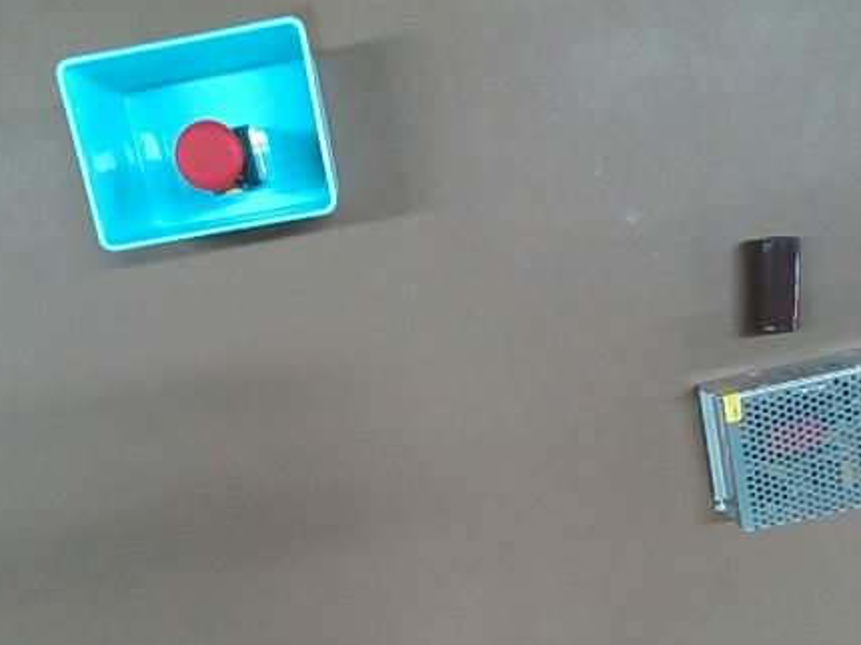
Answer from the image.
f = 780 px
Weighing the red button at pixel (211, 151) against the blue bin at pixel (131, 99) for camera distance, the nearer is the red button.
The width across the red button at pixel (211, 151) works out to 37 millimeters.
